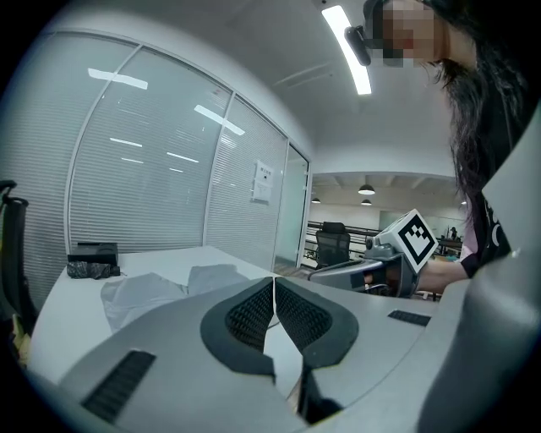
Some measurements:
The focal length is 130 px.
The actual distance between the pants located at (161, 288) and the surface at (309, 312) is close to 586 millimeters.
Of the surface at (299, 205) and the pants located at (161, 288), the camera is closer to the pants located at (161, 288).
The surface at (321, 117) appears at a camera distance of 2505 millimeters.
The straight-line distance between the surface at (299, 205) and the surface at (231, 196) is 1564 millimeters.
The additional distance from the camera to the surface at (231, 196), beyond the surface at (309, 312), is 1170 millimeters.
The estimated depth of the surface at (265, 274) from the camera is 676 millimeters.
